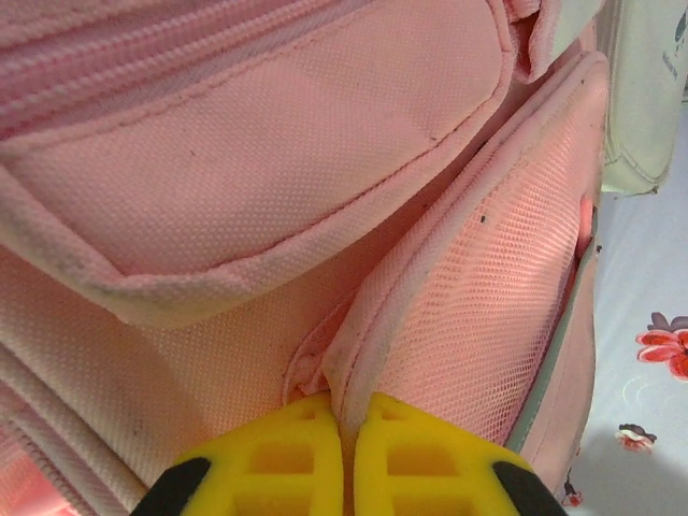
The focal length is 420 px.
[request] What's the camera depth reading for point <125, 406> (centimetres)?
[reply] 8.0
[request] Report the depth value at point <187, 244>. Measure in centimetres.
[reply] 7.0
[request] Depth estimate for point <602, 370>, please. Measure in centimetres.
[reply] 61.5
